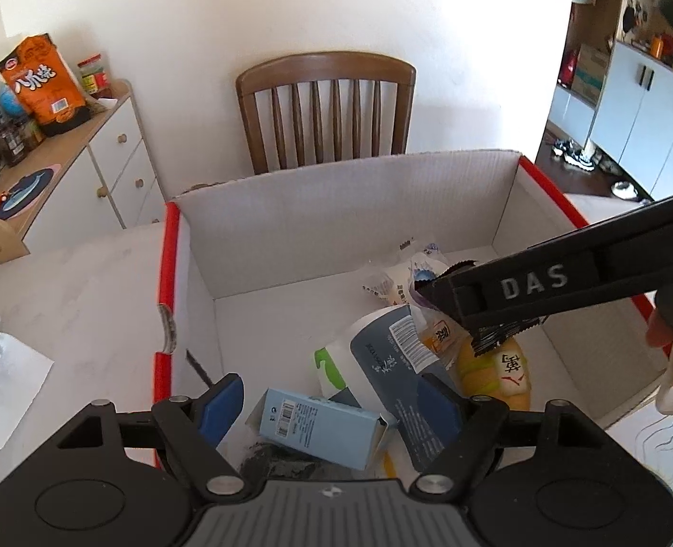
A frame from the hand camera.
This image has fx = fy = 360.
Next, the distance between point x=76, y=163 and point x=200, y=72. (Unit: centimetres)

Approx. 43.0 cm

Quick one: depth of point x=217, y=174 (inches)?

Approx. 39.5 in

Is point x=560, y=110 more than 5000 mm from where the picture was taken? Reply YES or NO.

NO

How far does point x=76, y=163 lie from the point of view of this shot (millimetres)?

Approx. 503 mm

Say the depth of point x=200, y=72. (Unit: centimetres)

Approx. 76.7 cm

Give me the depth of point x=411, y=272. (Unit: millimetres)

Approx. 260 mm

